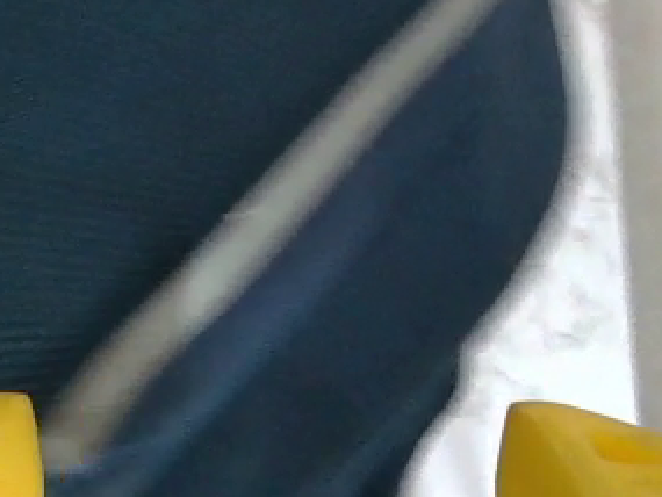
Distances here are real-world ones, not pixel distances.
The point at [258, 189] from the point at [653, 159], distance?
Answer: 23.1 inches
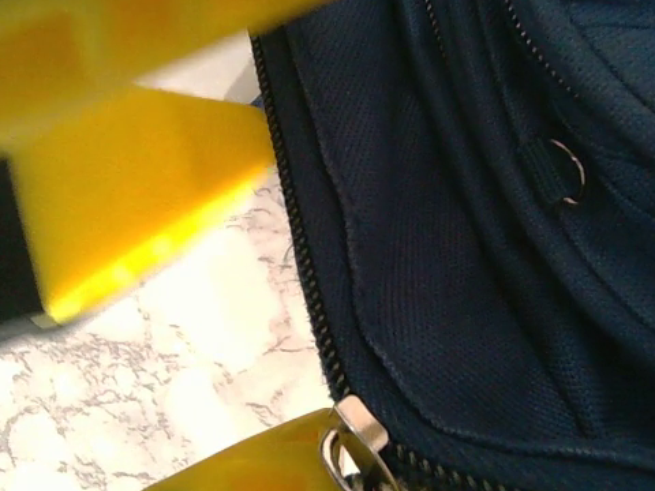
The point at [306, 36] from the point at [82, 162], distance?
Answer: 2.1 inches
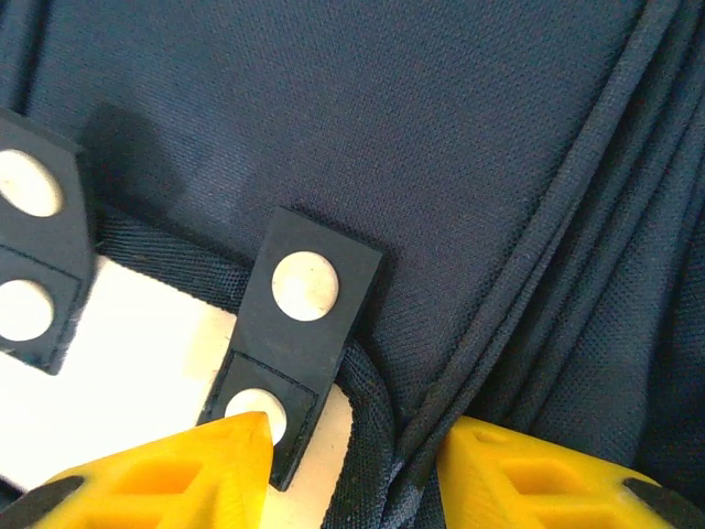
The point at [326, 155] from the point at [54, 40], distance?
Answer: 2.8 inches
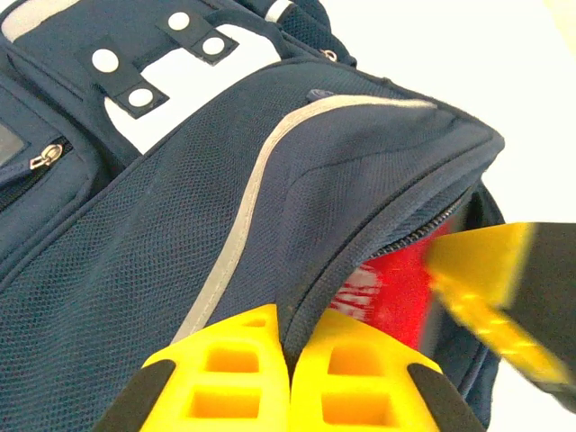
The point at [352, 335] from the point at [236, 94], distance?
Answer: 5.0 inches
